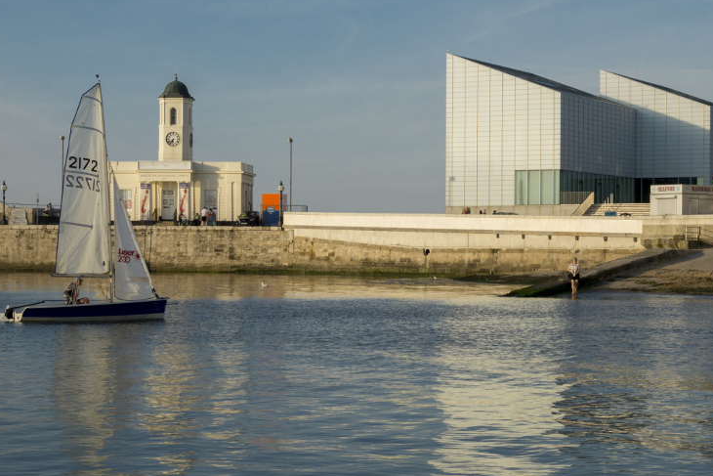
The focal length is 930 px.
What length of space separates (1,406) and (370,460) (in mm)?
8280

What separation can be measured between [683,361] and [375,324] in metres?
12.6

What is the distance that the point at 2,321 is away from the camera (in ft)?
113

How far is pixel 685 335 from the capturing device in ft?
91.6

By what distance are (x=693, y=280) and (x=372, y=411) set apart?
102ft

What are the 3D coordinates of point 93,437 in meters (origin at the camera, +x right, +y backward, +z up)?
(-4.24, -15.16, -3.21)

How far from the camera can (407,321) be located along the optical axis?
1352 inches

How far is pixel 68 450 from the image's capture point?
14.3 m

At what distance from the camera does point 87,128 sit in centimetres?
3339

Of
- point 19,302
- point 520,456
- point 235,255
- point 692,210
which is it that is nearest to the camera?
point 520,456

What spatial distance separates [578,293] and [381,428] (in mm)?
29310

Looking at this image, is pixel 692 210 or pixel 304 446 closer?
pixel 304 446

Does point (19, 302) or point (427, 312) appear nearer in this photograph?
point (427, 312)

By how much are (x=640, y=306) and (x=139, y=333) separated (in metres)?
19.8

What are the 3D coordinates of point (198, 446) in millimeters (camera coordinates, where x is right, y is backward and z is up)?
(-2426, -14444, -3204)

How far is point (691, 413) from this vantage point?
16535 mm

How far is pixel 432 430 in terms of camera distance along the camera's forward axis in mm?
15346

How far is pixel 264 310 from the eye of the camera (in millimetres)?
39714

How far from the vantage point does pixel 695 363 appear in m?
22.6

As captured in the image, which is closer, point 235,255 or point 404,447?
point 404,447

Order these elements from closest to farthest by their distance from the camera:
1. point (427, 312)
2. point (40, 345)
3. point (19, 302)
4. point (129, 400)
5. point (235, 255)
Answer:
point (129, 400)
point (40, 345)
point (427, 312)
point (19, 302)
point (235, 255)

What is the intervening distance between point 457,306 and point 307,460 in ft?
88.9

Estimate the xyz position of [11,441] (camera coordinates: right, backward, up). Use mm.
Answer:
(-5420, -14826, -3191)
